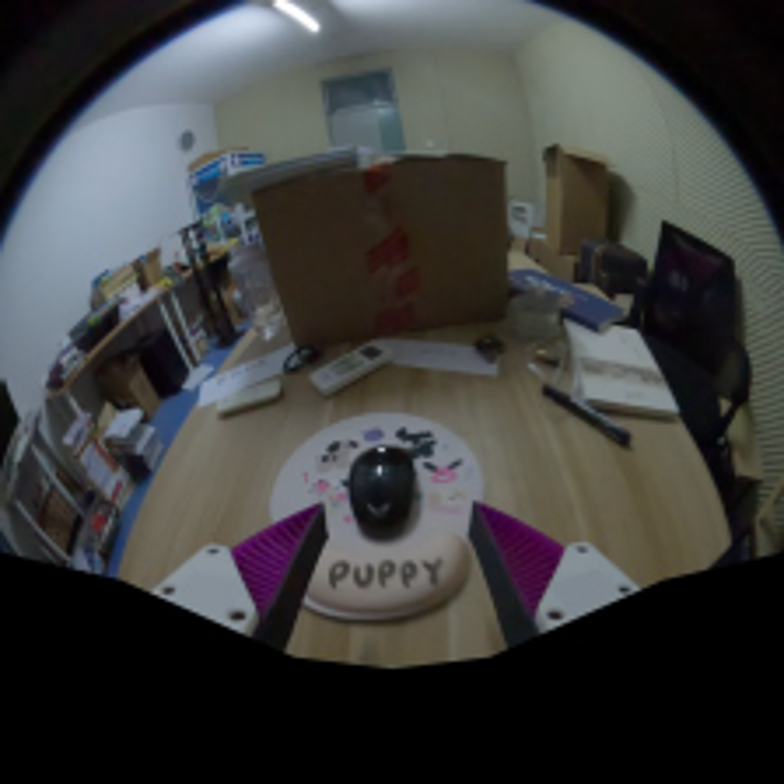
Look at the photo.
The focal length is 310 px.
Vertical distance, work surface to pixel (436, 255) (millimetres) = 142
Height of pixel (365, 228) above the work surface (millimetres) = 205
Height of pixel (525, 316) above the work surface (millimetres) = 39
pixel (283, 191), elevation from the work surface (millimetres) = 298
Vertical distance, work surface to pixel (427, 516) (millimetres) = 0
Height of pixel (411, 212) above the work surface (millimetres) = 220
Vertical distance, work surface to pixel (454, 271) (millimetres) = 110
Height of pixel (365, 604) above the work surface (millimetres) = 21
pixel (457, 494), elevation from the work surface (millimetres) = 0
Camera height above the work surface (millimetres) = 275
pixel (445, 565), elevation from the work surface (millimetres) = 23
